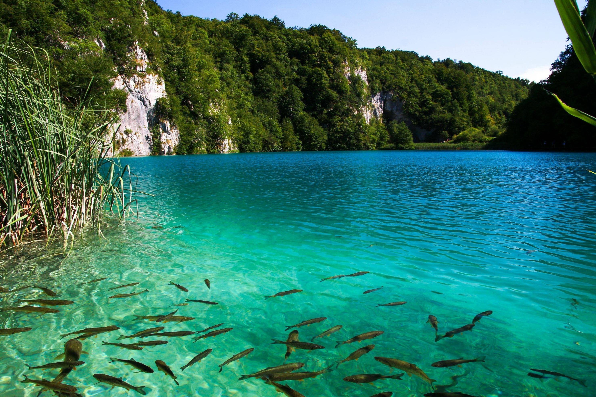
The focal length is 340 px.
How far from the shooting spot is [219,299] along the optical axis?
14.7 ft

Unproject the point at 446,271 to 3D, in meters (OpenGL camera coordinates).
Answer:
(2.28, -1.12, -5.25)

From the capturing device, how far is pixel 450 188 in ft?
45.5

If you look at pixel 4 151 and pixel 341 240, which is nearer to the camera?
pixel 4 151

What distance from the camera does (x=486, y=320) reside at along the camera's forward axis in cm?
390

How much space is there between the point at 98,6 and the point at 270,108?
3555 centimetres

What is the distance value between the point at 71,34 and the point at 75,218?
45.9m

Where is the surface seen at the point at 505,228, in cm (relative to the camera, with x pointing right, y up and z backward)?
(454, -67, -752)

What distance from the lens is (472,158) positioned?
113 ft

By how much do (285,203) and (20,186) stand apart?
6919mm

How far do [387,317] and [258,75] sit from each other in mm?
77880

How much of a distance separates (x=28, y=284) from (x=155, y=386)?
117 inches

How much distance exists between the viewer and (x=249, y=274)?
531 cm

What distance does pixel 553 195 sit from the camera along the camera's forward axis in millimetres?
11562

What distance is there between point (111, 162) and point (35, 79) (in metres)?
1.63

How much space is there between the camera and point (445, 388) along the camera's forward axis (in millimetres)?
2824

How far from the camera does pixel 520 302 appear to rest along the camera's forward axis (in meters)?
4.31

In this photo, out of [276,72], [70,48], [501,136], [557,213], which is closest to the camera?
[557,213]

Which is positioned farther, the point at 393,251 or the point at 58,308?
the point at 393,251

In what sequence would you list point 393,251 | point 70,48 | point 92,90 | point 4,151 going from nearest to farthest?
1. point 4,151
2. point 393,251
3. point 92,90
4. point 70,48

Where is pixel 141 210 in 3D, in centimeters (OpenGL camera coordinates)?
(-465, -35, -1016)

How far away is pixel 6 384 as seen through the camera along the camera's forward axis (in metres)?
2.81

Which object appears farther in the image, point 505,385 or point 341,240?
point 341,240
